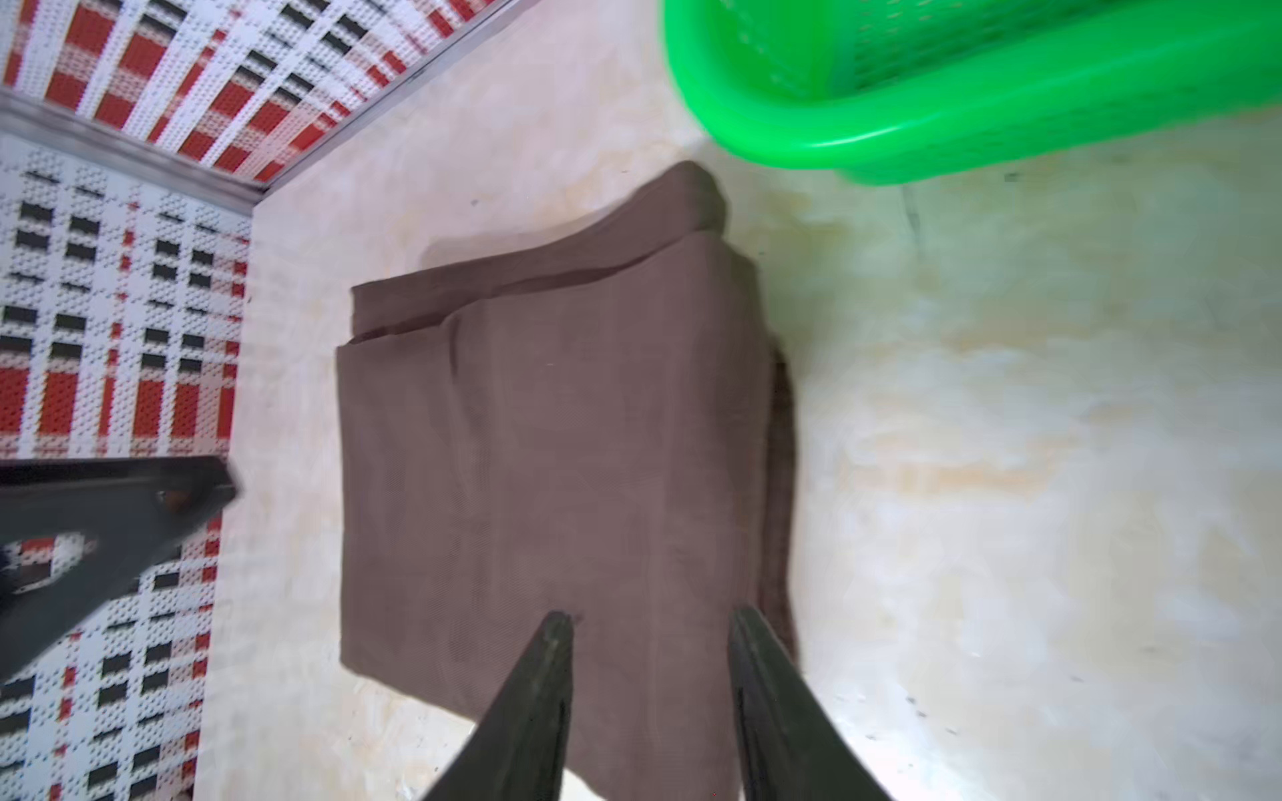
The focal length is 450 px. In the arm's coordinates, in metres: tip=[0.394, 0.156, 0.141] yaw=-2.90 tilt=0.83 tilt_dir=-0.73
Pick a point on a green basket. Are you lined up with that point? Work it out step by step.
Green basket: pixel (888, 90)
Going straight down, the gripper lands at: (793, 567)
Error right in the image ≈ 0.054 m
Error up in the image ≈ 0.125 m
Image right, in the arm's axes = (cos(yaw), sin(yaw)) = (cos(-2.90), sin(-2.90)) = (-0.971, -0.239)
Image up, in the arm's axes = (-sin(yaw), cos(yaw)) = (0.239, -0.971)
Move = error right · image right + error up · image up = 0.054 · (-0.971, -0.239) + 0.125 · (0.239, -0.971) = (-0.023, -0.134) m
Goal = tip + move = (0.394, 0.156) + (-0.023, -0.134) = (0.371, 0.022) m
Length of the move = √((-0.023)² + (-0.134)²) = 0.136 m
Lined up (within 0.02 m)? 0.136 ≥ 0.02, so no
